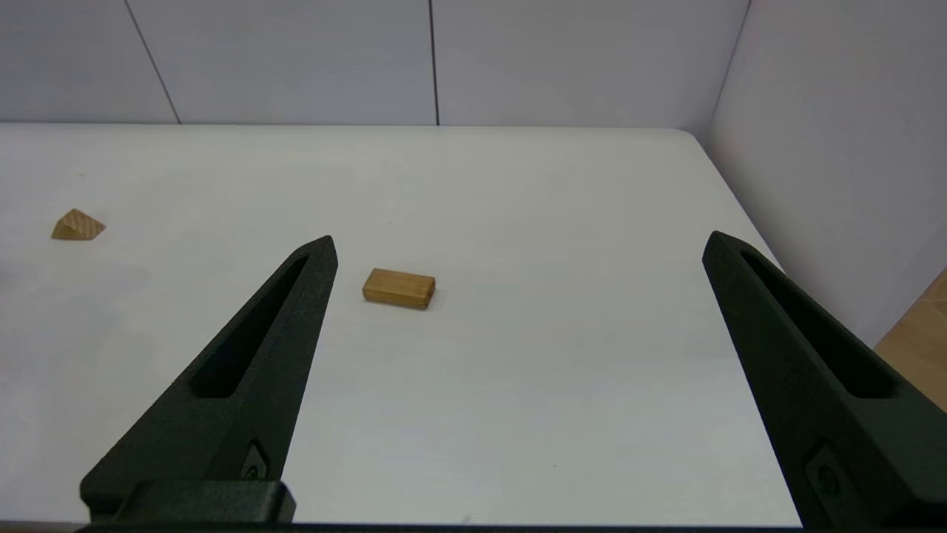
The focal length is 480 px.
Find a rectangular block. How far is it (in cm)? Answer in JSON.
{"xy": [393, 287], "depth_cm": 41.3}
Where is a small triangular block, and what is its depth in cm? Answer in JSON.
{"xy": [77, 226], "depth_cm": 49.5}
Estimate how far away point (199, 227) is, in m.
0.513
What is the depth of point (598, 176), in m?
0.581
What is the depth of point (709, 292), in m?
0.419
